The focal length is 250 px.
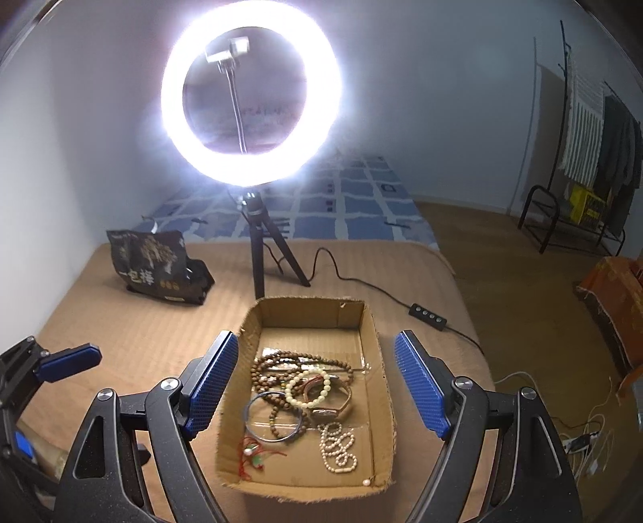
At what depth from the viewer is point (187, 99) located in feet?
0.824

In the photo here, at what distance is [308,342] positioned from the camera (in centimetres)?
35.9

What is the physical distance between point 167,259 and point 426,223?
68.0 centimetres

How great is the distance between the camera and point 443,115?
3.952 ft

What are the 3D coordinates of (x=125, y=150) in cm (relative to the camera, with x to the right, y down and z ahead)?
(-67.4, -41.2, 60.3)

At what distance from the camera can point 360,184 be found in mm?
947

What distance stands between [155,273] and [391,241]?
0.527 metres

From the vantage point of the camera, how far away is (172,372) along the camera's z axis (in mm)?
309

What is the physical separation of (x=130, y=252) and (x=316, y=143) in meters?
0.412

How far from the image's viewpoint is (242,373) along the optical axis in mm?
282

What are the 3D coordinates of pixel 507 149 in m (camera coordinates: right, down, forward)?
(1.381, -0.847, 1.233)

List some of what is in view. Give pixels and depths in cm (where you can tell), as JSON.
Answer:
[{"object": "ring light", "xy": [252, 95]}, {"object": "cardboard box", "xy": [371, 335], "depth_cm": 31.2}, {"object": "jewelry", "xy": [299, 396], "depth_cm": 28.3}]

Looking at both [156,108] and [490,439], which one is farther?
[156,108]

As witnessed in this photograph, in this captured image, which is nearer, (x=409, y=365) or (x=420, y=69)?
(x=409, y=365)

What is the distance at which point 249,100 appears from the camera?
0.810 feet

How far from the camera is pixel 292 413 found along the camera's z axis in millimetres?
271

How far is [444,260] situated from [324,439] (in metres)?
0.464

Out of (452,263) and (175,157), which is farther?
(452,263)
